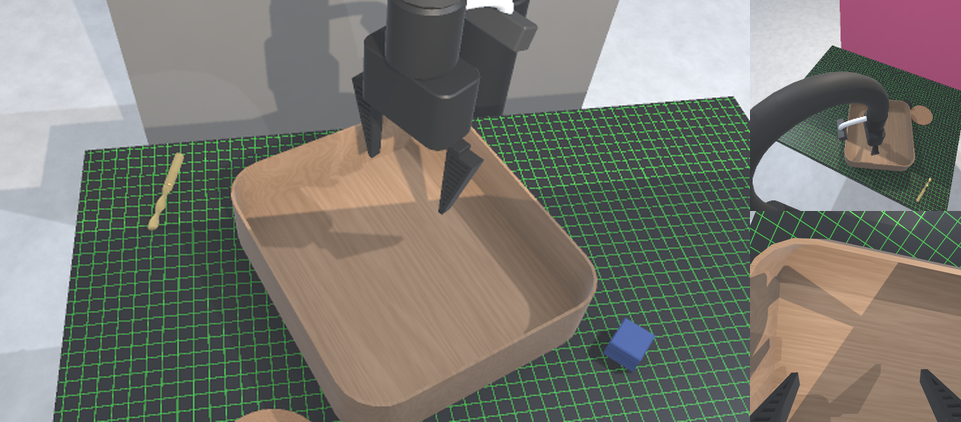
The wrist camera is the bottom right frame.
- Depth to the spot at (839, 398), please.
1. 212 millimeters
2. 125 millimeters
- 1
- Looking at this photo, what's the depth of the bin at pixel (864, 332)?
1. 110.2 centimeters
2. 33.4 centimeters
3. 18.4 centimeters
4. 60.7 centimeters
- 3
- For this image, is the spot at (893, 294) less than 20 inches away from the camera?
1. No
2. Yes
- 2
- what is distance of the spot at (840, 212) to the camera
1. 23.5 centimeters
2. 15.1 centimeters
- 2
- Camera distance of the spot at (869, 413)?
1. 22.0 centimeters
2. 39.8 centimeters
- 1
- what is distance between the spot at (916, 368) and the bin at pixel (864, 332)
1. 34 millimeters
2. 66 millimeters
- 2
